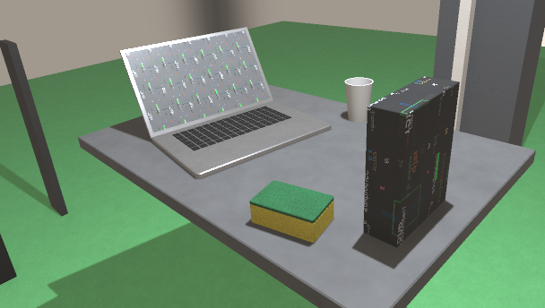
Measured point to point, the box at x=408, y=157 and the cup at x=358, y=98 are 443 mm apart.
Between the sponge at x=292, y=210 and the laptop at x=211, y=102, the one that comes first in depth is the sponge.
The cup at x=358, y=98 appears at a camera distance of 966 mm.
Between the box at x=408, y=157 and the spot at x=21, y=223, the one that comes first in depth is the box at x=408, y=157.
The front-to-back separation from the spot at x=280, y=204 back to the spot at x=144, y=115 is 326 mm.
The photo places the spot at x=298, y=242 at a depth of 622 mm.
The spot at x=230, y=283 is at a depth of 1609 mm.
